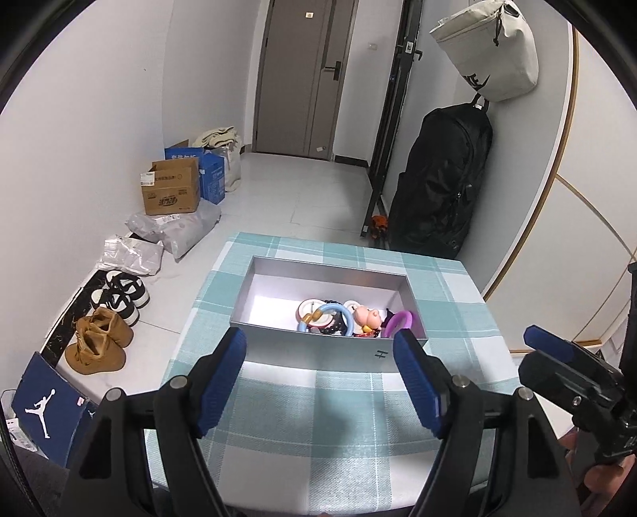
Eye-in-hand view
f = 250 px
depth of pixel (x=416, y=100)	36.8 inches.
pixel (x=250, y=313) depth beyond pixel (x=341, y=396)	2.5 inches.
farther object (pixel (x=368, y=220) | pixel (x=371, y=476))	Pixel (x=368, y=220).
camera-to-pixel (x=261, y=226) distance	48.1 inches.
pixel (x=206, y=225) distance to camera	41.8 inches.
